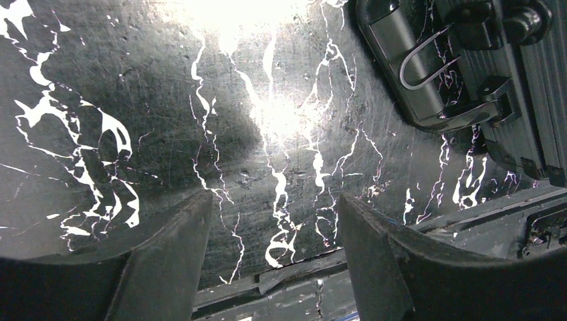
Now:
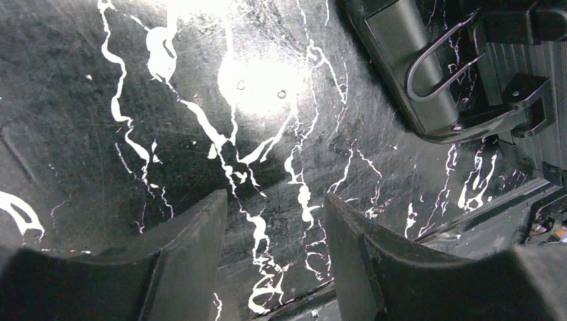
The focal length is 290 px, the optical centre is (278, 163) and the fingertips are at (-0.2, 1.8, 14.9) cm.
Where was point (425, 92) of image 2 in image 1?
[415, 83]
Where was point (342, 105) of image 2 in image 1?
[351, 91]
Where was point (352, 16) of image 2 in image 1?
[360, 24]
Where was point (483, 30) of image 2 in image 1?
[456, 37]
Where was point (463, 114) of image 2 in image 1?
[448, 107]
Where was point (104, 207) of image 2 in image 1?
[173, 142]
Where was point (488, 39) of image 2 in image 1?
[461, 45]
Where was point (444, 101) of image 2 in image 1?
[431, 93]
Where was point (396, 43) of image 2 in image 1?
[391, 43]
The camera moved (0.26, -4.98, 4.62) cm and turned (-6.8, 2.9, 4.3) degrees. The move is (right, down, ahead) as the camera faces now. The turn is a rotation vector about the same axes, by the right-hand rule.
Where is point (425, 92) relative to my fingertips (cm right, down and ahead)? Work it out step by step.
Same point in image 1: (415, 83)
Lens distortion: small
Corrected for the turn = (415, 83) rotated by (6.8, -2.9, -4.3) degrees = (395, 37)
Disparity in y = 37 - 92 = -55 px
Pixels from centre = 37 - 163 = -126 px
Depth = (focal length · move down - pixels from centre · move ahead) / disparity = (290 · (-4.98) - (-126) · 4.62) / (-55) = (-1444.2 - (-582.12)) / (-55) = -862.08 / (-55) = 15.7 cm
Right of the camera = (x - centre x) · depth / focal length = (425 - 278) · 15.7 / 290 = 8.0 cm
Down from the camera = (y - centre y) · depth / focal length = (92 - 163) · 15.7 / 290 = -3.8 cm
Offset = (right, down, depth) - fingertips = (8.0, -3.8, 15.7) - (-0.2, 1.8, 14.9) = (8.2, -5.6, 0.8) cm
Would closing now pinch that exact spot? no
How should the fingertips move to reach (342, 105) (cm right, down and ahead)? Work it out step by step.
Same point in image 1: (351, 91)
Lens distortion: small
Corrected for the turn = (351, 91) rotated by (6.8, -2.9, -4.3) degrees = (331, 49)
Disparity in y = 49 - 105 = -56 px
Pixels from centre = 49 - 163 = -114 px
Depth = (focal length · move down - pixels from centre · move ahead) / disparity = (290 · (-4.98) - (-114) · 4.62) / (-56) = (-1444.2 - (-526.68)) / (-56) = -917.52 / (-56) = 16.4 cm
Right of the camera = (x - centre x) · depth / focal length = (342 - 278) · 16.4 / 290 = 3.6 cm
Down from the camera = (y - centre y) · depth / focal length = (105 - 163) · 16.4 / 290 = -3.3 cm
Offset = (right, down, depth) - fingertips = (3.6, -3.3, 16.4) - (-0.2, 1.8, 14.9) = (3.8, -5.1, 1.5) cm
Would closing now pinch that exact spot? no
